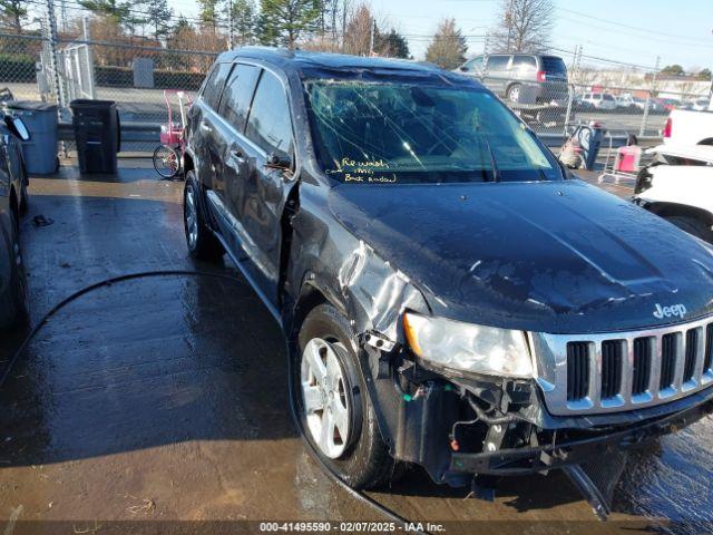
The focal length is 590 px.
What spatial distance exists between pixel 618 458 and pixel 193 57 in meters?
19.5

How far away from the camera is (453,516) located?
274 cm

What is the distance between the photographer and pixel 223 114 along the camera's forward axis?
4.83 meters

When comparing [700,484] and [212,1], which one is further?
[212,1]

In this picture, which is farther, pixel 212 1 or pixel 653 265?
pixel 212 1

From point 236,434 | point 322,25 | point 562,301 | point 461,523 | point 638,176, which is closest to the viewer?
point 562,301

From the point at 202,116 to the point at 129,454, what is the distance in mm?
3305

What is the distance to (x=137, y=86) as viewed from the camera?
20062mm

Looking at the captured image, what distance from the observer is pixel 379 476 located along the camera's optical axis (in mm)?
2646

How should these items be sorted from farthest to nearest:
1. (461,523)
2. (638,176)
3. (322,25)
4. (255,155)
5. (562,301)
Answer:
(322,25), (638,176), (255,155), (461,523), (562,301)

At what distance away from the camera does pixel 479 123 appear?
3930 mm

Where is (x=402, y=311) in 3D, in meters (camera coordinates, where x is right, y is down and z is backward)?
(0.18, 0.17, -2.30)

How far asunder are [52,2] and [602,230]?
1063 centimetres

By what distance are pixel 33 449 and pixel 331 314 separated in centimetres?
171

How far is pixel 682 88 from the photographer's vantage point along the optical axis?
39469 mm

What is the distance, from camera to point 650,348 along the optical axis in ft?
7.65

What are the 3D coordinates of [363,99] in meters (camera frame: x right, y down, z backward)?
(0.05, -1.04, -3.70)

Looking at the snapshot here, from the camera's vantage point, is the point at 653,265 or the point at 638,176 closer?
the point at 653,265

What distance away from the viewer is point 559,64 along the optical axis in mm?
19297

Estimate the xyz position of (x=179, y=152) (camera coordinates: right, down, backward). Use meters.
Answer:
(-2.94, -1.92, -9.90)

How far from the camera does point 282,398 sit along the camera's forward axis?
11.9ft

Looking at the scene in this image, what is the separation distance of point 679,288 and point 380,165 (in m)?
1.64

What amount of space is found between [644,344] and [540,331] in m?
0.47
